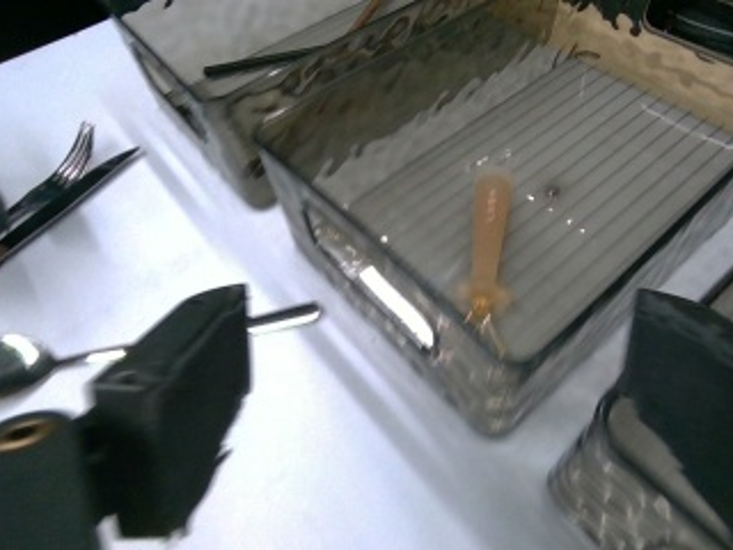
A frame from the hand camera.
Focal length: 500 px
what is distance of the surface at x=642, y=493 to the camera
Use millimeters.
124mm
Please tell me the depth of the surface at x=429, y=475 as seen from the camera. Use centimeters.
19.8cm
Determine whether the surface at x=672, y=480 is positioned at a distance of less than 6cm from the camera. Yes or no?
no
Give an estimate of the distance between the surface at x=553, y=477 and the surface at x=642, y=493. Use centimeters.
5.9cm
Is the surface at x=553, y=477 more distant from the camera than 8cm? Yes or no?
yes
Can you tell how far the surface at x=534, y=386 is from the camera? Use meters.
0.168m
